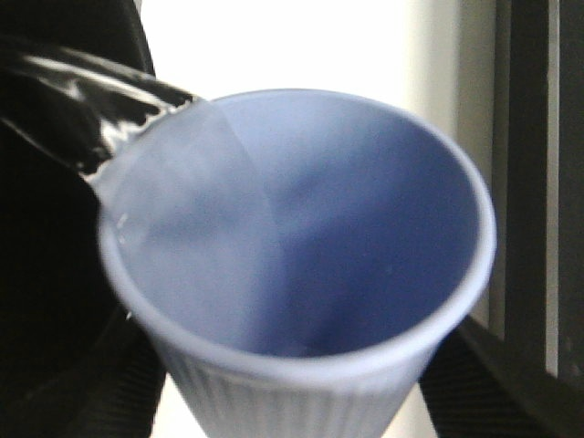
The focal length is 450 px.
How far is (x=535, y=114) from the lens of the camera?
26.8 cm

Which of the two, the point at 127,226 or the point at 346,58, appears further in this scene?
the point at 346,58

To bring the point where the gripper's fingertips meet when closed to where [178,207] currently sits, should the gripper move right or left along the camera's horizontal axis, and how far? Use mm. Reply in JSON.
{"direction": "left", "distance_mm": 33}

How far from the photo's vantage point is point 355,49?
36.5 cm

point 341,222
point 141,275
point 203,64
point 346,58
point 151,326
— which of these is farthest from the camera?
point 203,64

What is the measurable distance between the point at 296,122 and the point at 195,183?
3.5cm

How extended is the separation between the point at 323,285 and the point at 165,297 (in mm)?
69

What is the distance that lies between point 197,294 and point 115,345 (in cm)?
4.3

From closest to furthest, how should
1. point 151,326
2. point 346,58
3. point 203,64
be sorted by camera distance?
point 151,326, point 346,58, point 203,64

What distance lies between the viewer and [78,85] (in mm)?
108

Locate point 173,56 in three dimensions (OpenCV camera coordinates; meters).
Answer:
(-0.109, -0.138, 0.404)

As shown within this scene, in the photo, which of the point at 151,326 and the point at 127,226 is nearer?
the point at 151,326

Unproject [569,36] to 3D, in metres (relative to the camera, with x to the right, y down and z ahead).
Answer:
(0.170, -0.107, 0.279)

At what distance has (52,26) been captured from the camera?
0.559ft

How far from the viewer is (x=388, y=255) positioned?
0.457ft

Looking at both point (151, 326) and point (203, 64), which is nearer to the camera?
point (151, 326)

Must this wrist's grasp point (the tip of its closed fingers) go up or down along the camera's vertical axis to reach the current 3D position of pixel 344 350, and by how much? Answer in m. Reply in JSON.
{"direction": "down", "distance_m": 0.021}

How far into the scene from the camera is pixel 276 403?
0.079 m

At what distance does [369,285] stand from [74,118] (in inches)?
3.97

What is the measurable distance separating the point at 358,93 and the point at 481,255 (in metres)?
0.290

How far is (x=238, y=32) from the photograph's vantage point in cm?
39.1

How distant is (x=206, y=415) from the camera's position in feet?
0.317

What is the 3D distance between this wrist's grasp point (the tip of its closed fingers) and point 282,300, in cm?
5.1

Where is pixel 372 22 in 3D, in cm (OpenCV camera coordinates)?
(6.2, -15.1, 36.4)

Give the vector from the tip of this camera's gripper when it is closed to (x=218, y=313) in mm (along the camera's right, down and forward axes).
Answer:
(-26, 2, 27)

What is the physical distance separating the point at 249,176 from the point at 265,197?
0.010 meters

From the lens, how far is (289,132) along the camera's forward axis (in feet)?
0.445
